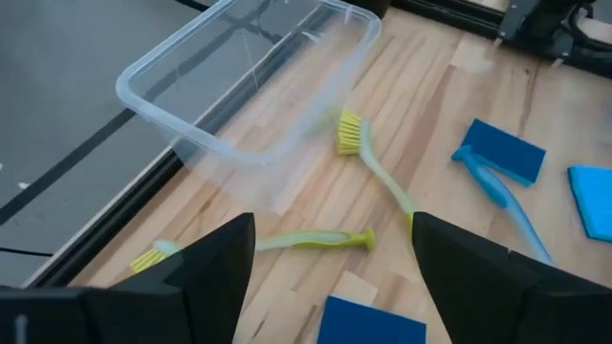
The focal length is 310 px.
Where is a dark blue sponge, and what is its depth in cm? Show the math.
Position in the image: (356, 324)
Edge pixels: (322, 320), (409, 320)
Apparent span = 409 - 322 = 87 px
True span ~ 9.0 cm
Depth = focal length * true span / apparent span = 310 * 9.0 / 87 = 32.1 cm
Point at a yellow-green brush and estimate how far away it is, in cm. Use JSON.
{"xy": [354, 143], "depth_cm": 41.4}
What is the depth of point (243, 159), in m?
0.252
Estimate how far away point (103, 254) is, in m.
0.348
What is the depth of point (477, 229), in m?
0.382
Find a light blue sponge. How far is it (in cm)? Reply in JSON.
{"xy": [589, 178], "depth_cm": 41.0}
